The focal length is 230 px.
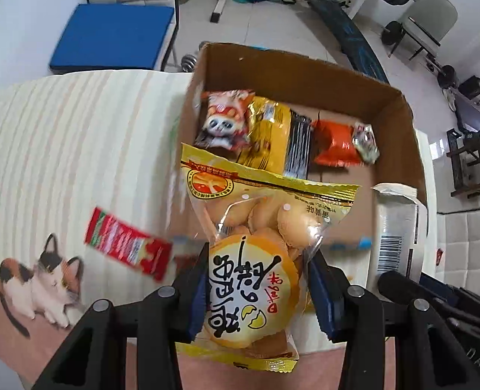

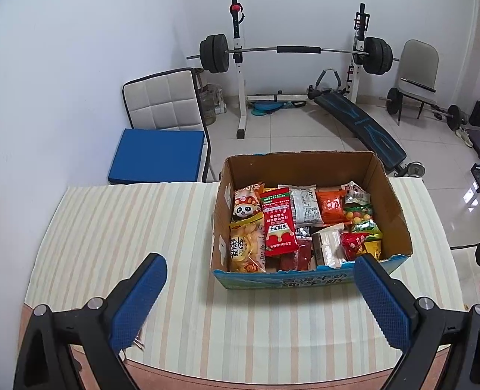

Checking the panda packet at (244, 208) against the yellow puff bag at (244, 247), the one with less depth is the yellow puff bag.
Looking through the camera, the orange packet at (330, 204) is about 43 cm away.
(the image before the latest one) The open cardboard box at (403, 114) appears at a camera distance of 28 cm.
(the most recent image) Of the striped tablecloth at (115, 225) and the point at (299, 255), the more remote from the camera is the striped tablecloth at (115, 225).
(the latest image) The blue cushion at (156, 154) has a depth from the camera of 98 cm.
